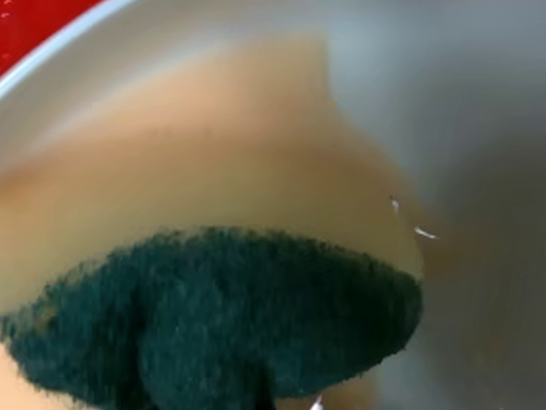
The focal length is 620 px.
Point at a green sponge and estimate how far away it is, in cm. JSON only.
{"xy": [221, 317], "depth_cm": 8.0}
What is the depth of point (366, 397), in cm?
10.6
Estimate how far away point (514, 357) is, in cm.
10.7
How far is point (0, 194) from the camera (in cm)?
8.9
